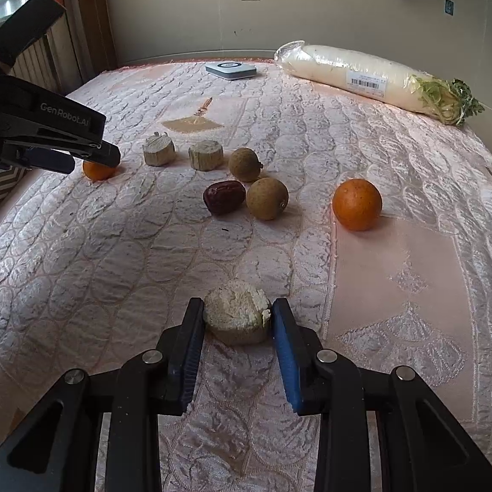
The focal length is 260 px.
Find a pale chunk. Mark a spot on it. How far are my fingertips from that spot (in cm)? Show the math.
Where the fingertips would meet: at (235, 312), depth ≈ 12.9 cm
Pale chunk: at (236, 316), depth ≈ 11.2 cm
Forward = object depth - fingertip depth = 11.2 - 12.9 = -1.7 cm
Right of the fingertips ≈ 0.0 cm
Down from the fingertips ≈ -0.3 cm
Total distance = sqrt(forward^2 + right^2 + down^2) = sqrt((-1.7)^2 + 0.0^2 + (-0.3)^2) = 1.7 cm
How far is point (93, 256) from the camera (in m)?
0.159
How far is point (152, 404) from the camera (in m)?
0.061
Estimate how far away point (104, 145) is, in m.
0.171
